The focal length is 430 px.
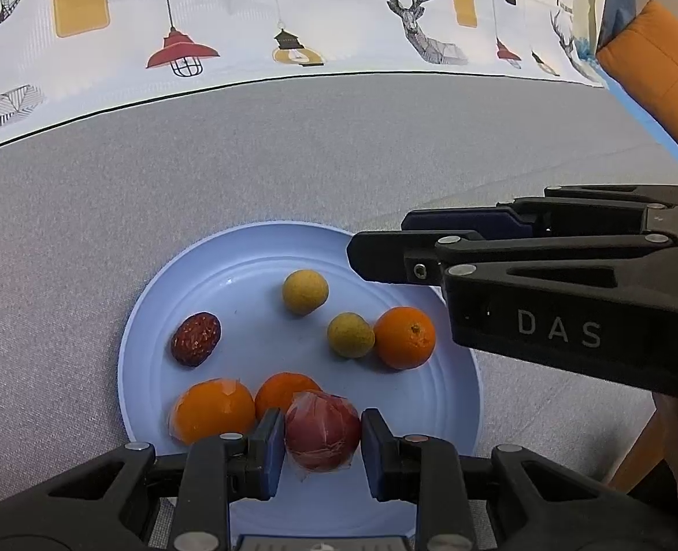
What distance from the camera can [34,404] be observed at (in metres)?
0.181

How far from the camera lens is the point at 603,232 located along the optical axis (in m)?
0.140

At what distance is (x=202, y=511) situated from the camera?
0.065 meters

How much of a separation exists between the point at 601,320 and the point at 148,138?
1.155 feet

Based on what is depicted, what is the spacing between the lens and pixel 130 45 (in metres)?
0.370

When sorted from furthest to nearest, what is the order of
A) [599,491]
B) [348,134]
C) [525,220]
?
[348,134] > [525,220] > [599,491]

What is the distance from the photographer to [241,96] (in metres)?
0.393

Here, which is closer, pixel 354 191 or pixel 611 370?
pixel 611 370

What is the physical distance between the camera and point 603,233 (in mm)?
140

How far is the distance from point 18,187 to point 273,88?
267 mm

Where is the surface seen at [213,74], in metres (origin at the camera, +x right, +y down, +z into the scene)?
(-0.129, -0.214, 0.404)

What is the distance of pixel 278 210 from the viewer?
0.315m

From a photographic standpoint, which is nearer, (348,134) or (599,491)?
(599,491)

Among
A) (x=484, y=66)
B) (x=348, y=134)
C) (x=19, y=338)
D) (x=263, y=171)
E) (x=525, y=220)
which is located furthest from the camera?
(x=484, y=66)

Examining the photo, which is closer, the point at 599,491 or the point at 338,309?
the point at 599,491

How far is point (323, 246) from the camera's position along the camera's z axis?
11.12 inches

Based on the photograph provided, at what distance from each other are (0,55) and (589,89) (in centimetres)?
113.2

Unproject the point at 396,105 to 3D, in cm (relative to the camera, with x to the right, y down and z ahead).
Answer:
(6.6, -19.5, 46.2)

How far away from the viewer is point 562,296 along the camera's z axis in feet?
0.262

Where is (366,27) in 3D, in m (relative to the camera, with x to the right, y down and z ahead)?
(0.041, -0.354, 0.539)

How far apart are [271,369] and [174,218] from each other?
131 mm

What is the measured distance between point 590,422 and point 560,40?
99.7 cm

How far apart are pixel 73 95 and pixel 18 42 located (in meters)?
0.103
